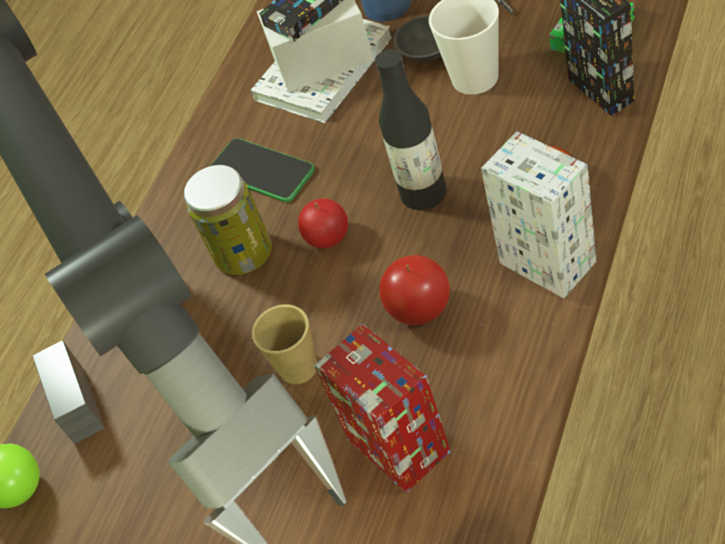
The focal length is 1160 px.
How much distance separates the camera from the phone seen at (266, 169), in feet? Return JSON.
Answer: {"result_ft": 5.1}
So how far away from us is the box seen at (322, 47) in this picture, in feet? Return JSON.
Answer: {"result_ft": 5.2}
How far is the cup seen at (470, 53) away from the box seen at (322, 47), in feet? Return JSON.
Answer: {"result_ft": 0.7}
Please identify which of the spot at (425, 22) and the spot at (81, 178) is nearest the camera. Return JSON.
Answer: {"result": "spot at (81, 178)"}
